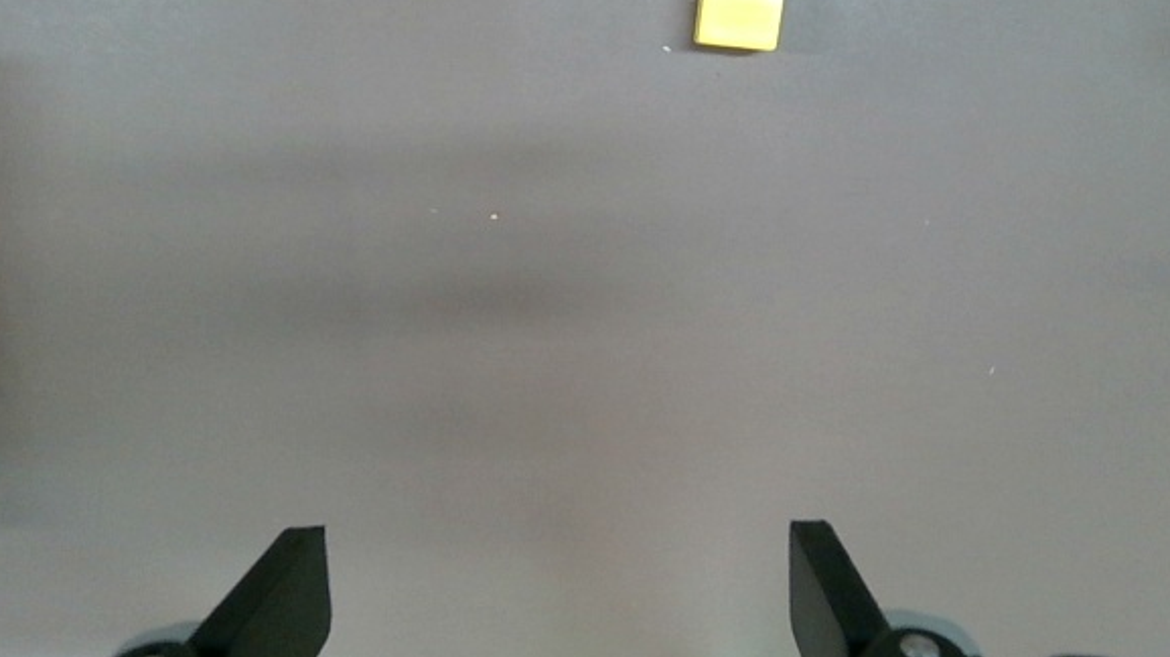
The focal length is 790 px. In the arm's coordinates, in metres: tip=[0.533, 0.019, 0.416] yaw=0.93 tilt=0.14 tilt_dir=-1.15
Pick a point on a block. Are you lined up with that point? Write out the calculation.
Block: at (739, 11)
Going straight down, the gripper lands at: (630, 197)
Gap right in the image ≈ 0.071 m
Gap up in the image ≈ 0.128 m
Image right, in the arm's axes = (cos(yaw), sin(yaw)) = (cos(0.93), sin(0.93)) = (0.598, 0.802)
Image up, in the arm's axes = (-sin(yaw), cos(yaw)) = (-0.802, 0.598)
Move = gap right · image right + gap up · image up = 0.071 · (0.598, 0.802) + 0.128 · (-0.802, 0.598) = (-0.060, 0.133) m
Target = tip + move = (0.533, 0.019) + (-0.060, 0.133) = (0.473, 0.152) m
Distance to move = √((-0.060)² + 0.133²) = 0.146 m
Lined up (within 0.02 m)? 0.146 ≥ 0.02, so no
